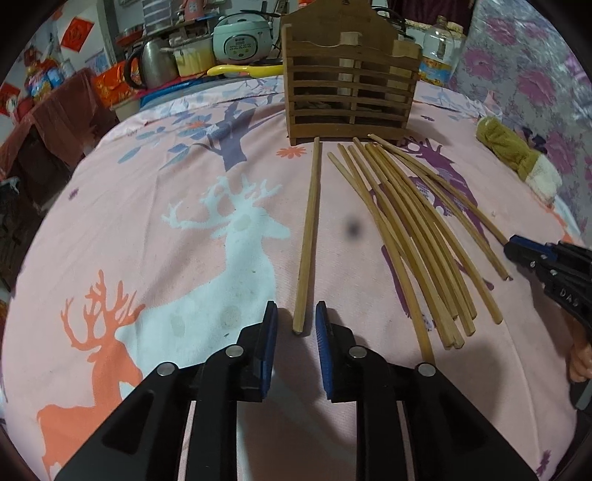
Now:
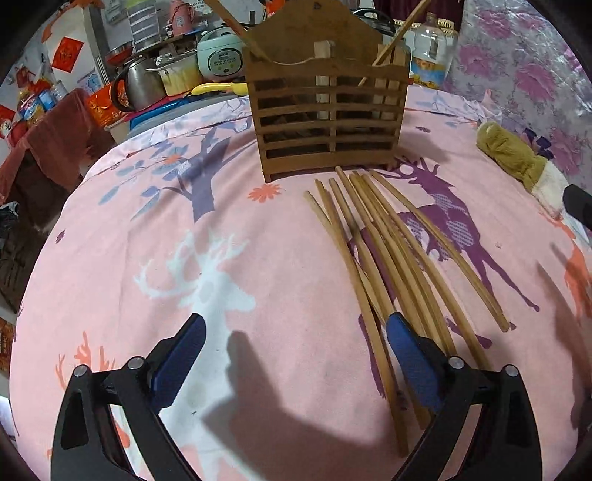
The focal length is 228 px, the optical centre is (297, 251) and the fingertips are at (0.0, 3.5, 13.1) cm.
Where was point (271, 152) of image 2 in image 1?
[299, 118]
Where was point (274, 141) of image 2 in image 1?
[303, 109]
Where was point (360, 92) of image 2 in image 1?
[379, 76]
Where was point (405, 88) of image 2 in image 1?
[416, 79]
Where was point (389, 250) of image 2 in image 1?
[404, 201]
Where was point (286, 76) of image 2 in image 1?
[319, 56]
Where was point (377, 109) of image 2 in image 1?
[391, 92]
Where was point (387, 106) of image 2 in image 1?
[400, 90]
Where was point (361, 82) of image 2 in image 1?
[379, 68]
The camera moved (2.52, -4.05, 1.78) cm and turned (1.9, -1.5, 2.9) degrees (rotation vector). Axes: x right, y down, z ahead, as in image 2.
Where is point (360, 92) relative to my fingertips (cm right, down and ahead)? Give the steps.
Match in image 1: (379, 76)
Lens distortion: too large to triangulate
Depth by eye: about 15.6 cm
Right of the camera: about 5.5 cm
Down from the camera: about -13.8 cm
From the fingertips = (right, down, depth) - fingertips = (5.5, -13.8, 15.6) - (0.0, 3.5, 13.1) = (5.5, -17.3, 2.5) cm
Would the fingertips close on that exact spot? no
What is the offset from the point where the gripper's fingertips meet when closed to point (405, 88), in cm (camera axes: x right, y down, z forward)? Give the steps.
Match in image 1: (416, 79)
Lens distortion: too large to triangulate
Depth by eye: about 15.3 cm
Right of the camera: about 10.1 cm
Down from the camera: about -15.2 cm
From the fingertips = (right, down, depth) - fingertips = (10.1, -15.2, 15.3) - (0.0, 3.5, 13.1) = (10.1, -18.7, 2.2) cm
Would the fingertips close on that exact spot? no
